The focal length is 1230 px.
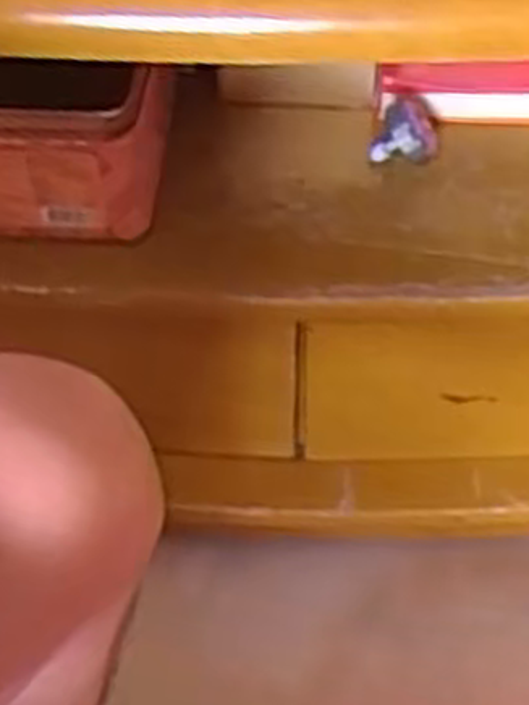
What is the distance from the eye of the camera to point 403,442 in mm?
871

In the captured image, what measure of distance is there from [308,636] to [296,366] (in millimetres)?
232

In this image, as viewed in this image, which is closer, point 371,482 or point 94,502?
point 94,502

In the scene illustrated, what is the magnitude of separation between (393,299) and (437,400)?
4.45 inches

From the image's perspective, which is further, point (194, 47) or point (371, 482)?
point (371, 482)

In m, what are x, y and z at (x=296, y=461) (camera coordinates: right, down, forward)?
(0.023, 0.079, 0.890)

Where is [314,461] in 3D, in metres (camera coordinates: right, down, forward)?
(0.036, 0.079, 0.891)

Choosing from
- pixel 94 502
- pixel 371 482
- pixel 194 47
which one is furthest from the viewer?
pixel 371 482

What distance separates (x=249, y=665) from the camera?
0.914m

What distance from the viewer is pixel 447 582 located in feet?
3.094

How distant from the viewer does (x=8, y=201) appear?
0.760 m

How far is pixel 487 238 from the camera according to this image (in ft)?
2.531

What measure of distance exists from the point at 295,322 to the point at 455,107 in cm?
20.1

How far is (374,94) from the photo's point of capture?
84.1 centimetres

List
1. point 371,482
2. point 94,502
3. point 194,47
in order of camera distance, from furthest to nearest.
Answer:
1. point 371,482
2. point 194,47
3. point 94,502

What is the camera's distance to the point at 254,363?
0.805 meters

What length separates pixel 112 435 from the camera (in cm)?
43.8

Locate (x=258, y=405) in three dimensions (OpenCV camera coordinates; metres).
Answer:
(-0.004, 0.036, 0.840)

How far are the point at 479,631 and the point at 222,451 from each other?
0.771ft

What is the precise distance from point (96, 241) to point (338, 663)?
364mm

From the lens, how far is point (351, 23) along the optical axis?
57.2cm

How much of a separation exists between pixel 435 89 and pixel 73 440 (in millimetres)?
501
